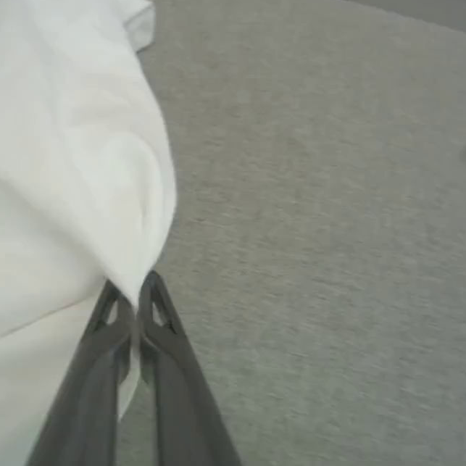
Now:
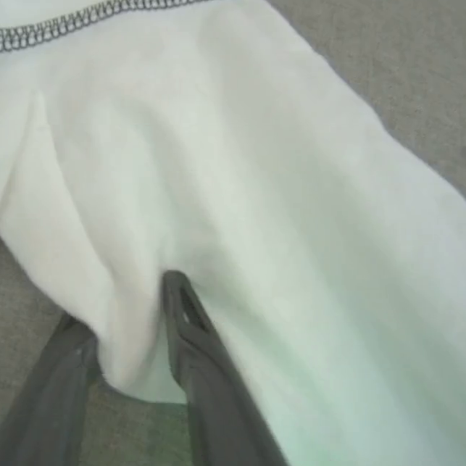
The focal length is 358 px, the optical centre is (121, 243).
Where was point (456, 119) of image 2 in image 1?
[346, 192]
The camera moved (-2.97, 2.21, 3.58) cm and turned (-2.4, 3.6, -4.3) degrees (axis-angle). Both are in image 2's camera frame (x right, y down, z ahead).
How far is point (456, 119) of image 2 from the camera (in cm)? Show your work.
In image 1: (346, 192)
Lens distortion: too large to triangulate
Depth ~ 12.2 cm
